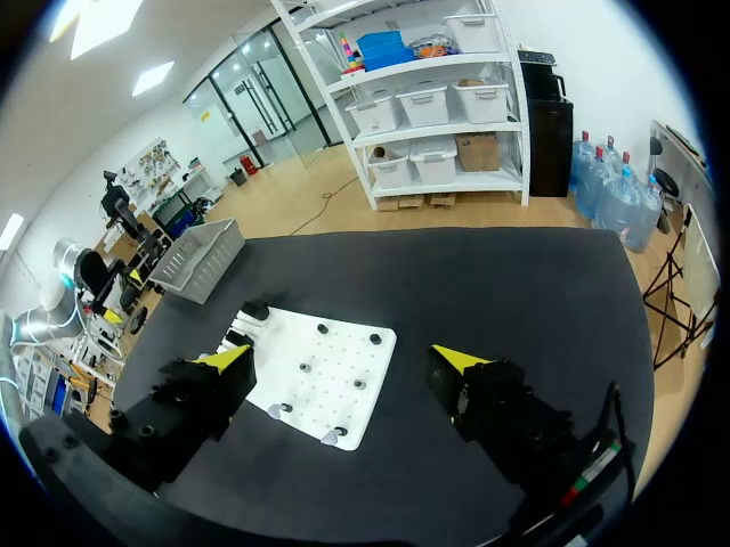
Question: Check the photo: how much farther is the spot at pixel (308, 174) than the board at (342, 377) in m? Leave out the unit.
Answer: 2.7

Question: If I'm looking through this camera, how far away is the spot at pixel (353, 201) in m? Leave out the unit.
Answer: 2.1

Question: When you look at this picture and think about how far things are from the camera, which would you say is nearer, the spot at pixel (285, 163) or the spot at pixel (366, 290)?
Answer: spot at pixel (366, 290)

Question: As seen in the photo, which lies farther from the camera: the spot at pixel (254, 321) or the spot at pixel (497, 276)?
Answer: spot at pixel (254, 321)

